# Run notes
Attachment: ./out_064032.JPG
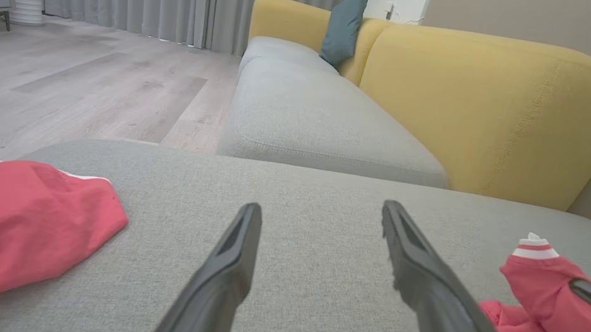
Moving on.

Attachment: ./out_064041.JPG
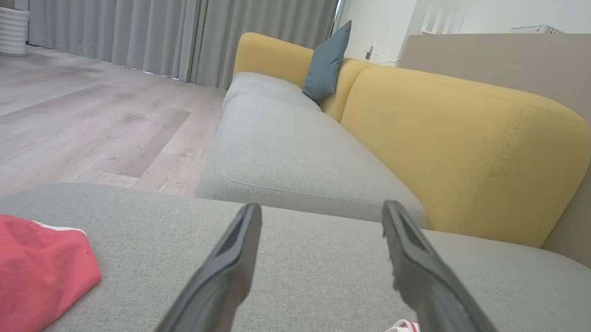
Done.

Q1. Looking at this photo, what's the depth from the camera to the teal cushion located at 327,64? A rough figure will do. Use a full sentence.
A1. Along the camera's viewing axis, the teal cushion located at 327,64 is 1.95 meters out.

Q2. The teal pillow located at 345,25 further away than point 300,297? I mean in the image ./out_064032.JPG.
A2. yes

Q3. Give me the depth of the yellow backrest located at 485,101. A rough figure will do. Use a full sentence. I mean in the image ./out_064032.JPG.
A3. The estimated depth of the yellow backrest located at 485,101 from the camera is 0.74 meters.

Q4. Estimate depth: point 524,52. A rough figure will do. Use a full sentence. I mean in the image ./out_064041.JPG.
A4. From the lens, point 524,52 is about 1.02 meters away.

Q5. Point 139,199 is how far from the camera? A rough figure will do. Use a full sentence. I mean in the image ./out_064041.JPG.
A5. The estimated depth of point 139,199 from the camera is 0.45 meters.

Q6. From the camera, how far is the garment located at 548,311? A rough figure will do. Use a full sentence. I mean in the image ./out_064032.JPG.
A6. Along the camera's viewing axis, the garment located at 548,311 is 0.20 meters out.

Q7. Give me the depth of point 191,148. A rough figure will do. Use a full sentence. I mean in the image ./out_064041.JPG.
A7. The camera sees point 191,148 at a depth of 1.72 meters.

